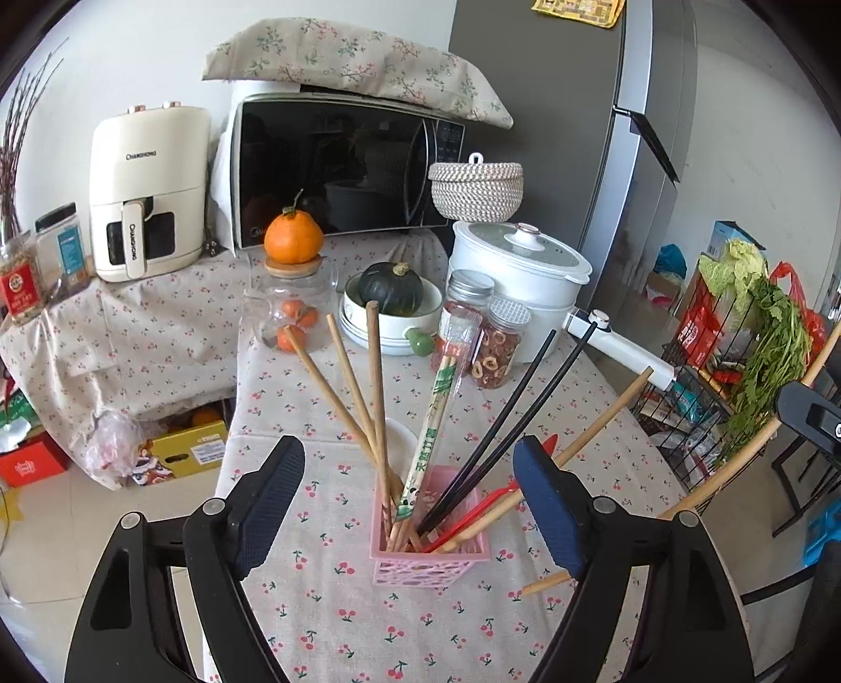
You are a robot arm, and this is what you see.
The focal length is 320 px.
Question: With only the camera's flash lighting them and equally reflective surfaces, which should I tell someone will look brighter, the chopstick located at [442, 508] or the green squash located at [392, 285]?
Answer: The chopstick

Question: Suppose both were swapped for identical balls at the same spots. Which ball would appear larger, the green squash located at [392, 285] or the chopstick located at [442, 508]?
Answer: The chopstick

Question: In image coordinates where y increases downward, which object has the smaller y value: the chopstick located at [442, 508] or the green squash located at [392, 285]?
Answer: The green squash

